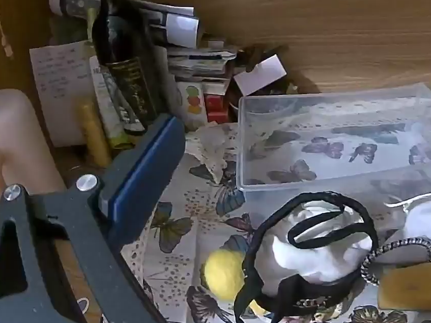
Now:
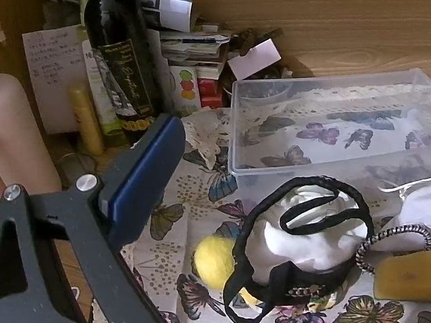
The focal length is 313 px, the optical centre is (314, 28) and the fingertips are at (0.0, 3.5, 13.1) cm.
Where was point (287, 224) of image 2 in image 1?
[295, 239]
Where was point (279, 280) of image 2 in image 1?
[287, 291]
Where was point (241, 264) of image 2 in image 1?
[251, 277]
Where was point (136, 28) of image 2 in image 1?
[143, 45]
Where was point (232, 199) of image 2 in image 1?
[239, 212]
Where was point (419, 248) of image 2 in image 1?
[421, 260]
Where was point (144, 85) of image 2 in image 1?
[151, 100]
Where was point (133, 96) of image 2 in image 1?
[141, 112]
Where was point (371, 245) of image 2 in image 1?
[375, 257]
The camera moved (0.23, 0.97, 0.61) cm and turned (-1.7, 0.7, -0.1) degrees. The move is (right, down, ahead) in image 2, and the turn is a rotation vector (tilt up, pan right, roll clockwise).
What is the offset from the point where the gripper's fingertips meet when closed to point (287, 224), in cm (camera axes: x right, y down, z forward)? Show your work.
In image 1: (295, 239)
Lens distortion: too large to triangulate
Estimated depth ≈ 19.7 cm
Right of the camera ≈ -2.0 cm
Down from the camera ≈ 14.5 cm
From the fingertips = (right, down, depth) − fingertips = (-2.0, 14.5, 19.7) − (0.0, 3.5, 13.1) = (-2.0, 11.0, 6.6) cm
Between the fingers? no
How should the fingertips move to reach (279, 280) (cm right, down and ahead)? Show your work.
In image 1: (287, 291)
Lens distortion: too large to triangulate
Estimated depth ≈ 15.0 cm
Right of the camera ≈ -2.2 cm
Down from the camera ≈ 16.0 cm
From the fingertips = (right, down, depth) − fingertips = (-2.2, 16.0, 15.0) − (0.0, 3.5, 13.1) = (-2.2, 12.5, 1.9) cm
Between the fingers? no
